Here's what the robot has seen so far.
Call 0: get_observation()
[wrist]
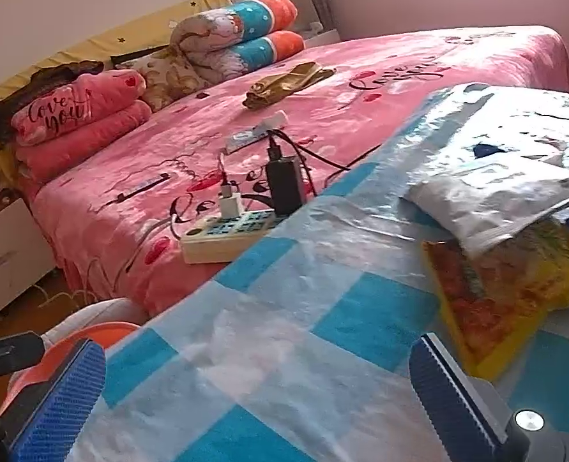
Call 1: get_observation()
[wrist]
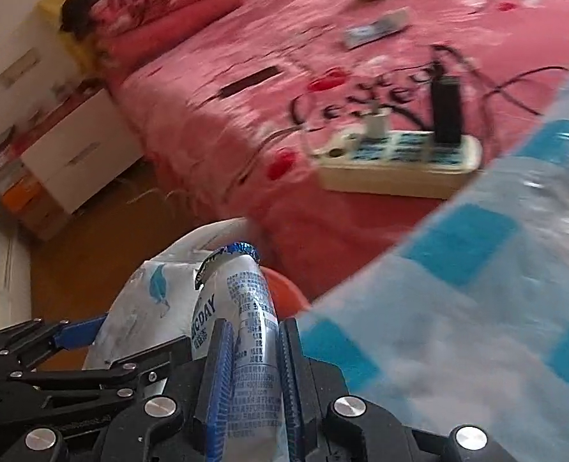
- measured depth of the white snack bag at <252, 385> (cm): 11
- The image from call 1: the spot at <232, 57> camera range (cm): 102
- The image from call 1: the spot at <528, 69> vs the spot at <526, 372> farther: spot at <528, 69>
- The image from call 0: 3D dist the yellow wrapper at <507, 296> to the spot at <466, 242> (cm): 4
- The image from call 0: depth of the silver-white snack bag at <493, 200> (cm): 18
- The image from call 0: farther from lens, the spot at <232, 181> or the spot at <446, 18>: spot at <446, 18>
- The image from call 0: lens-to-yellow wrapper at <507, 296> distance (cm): 17
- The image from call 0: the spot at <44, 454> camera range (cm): 7
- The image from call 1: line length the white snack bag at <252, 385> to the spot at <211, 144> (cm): 64
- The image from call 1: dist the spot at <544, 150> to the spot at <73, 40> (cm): 197
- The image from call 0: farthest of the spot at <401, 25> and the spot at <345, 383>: spot at <401, 25>
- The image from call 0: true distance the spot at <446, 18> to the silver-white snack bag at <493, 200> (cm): 280
